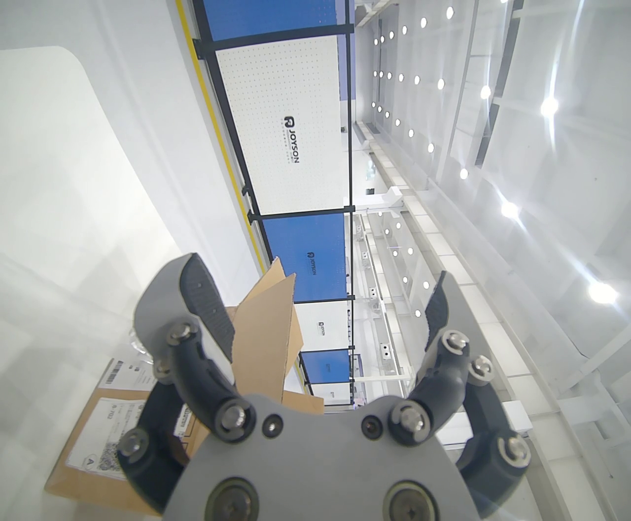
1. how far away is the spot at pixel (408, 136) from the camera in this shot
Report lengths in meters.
I'd estimate 9.120 meters.
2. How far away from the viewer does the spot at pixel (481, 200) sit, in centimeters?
The camera is 622.6 centimeters from the spot at pixel (481, 200).
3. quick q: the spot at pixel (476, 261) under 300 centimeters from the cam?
No
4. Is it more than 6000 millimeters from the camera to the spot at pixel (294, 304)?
No
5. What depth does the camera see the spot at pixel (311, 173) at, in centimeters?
232.9 centimeters or so.
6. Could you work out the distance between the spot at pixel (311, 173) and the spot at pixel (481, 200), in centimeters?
My estimate is 590.8 centimeters.
